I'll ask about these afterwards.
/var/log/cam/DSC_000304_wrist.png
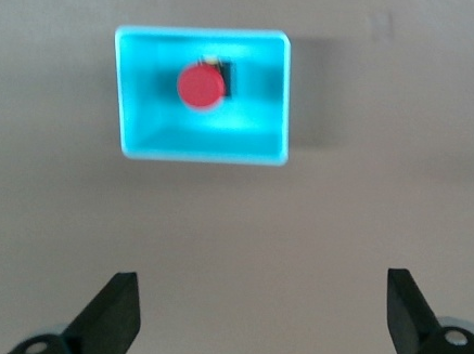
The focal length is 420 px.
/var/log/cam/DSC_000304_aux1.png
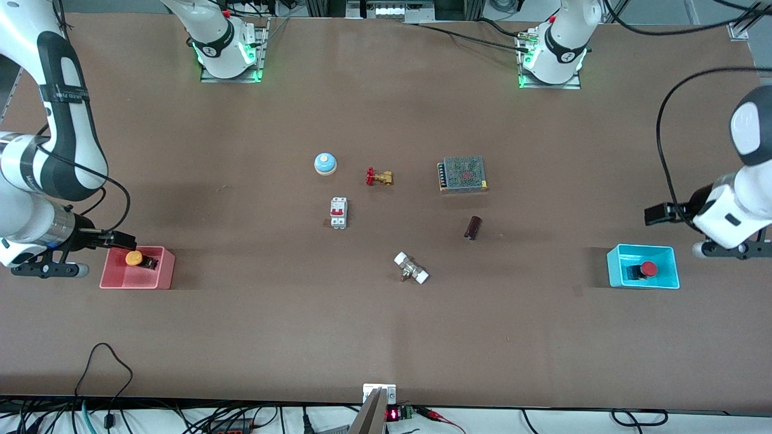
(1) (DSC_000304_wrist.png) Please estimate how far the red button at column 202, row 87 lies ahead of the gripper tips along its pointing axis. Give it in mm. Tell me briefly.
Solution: 180 millimeters from the fingertips.
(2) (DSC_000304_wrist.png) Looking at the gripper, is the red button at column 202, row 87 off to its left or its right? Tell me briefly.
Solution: left
